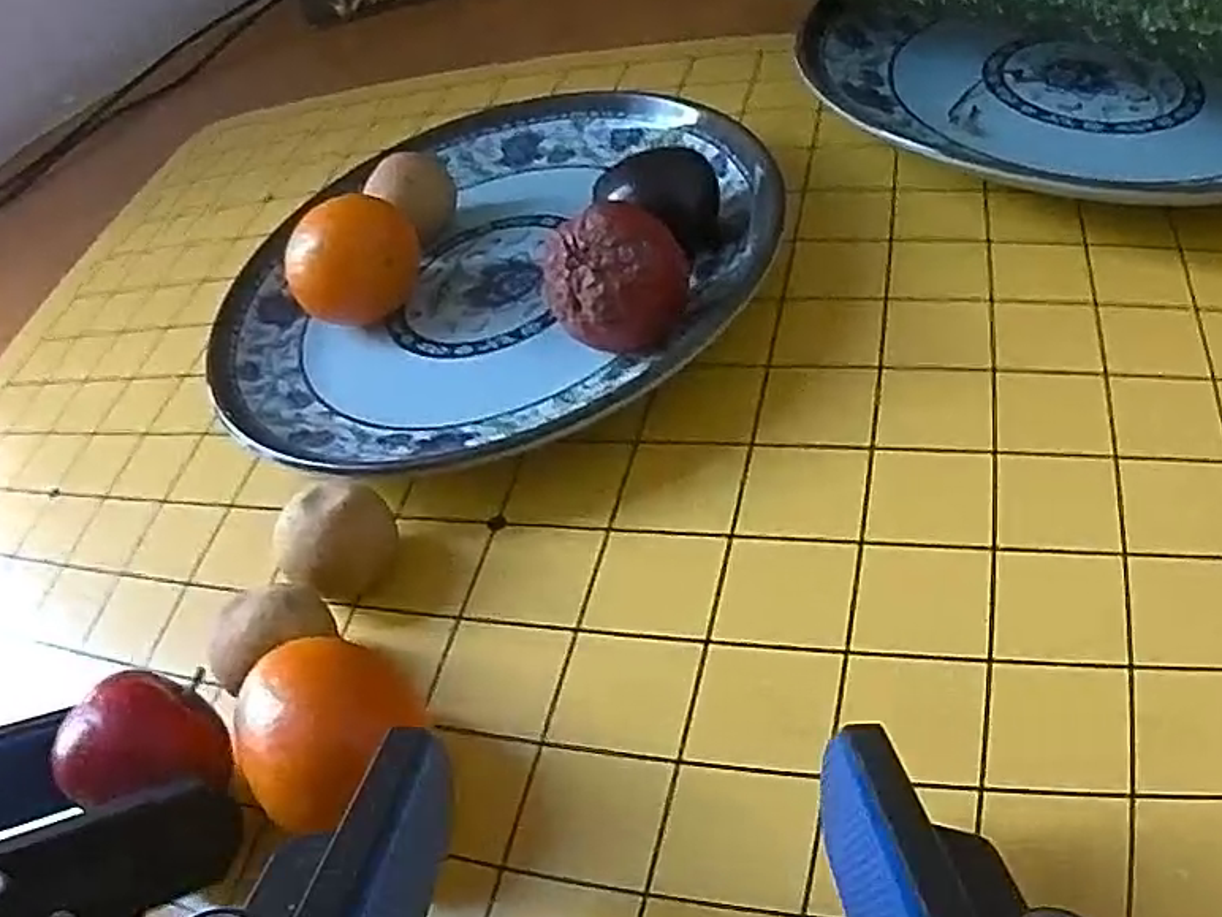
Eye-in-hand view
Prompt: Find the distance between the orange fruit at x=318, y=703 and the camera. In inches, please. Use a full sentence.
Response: The z-distance from the camera to the orange fruit at x=318, y=703 is 5.3 in.

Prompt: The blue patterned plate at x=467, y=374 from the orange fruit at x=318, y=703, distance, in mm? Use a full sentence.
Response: The blue patterned plate at x=467, y=374 and the orange fruit at x=318, y=703 are 100 mm apart.

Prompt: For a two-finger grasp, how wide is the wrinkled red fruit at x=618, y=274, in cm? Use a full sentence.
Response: The true width of the wrinkled red fruit at x=618, y=274 is 2.9 cm.

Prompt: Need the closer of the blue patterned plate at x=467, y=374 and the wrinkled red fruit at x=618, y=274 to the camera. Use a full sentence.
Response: Weighing the blue patterned plate at x=467, y=374 against the wrinkled red fruit at x=618, y=274 for camera distance, the nearer is the wrinkled red fruit.

